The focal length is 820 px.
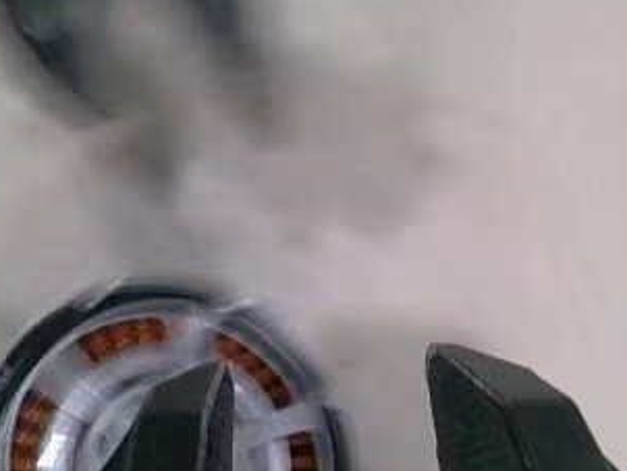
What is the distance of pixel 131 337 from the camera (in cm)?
20.0

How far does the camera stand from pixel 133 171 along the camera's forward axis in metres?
0.239

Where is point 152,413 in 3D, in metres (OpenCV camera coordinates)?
(-0.016, 0.018, 0.079)

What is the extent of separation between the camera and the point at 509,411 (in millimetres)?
77

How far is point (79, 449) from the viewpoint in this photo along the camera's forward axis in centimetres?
18.5

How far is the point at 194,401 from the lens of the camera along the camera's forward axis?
0.082m

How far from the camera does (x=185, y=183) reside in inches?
9.70

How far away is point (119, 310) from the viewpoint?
20.2 cm

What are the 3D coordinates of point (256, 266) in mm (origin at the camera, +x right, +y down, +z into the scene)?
(-17, 10, 244)

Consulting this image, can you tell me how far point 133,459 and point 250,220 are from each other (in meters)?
0.180

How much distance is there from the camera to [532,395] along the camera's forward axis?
79mm

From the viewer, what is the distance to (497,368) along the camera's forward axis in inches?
3.53

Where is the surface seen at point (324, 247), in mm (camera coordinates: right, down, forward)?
(3, 4, 259)
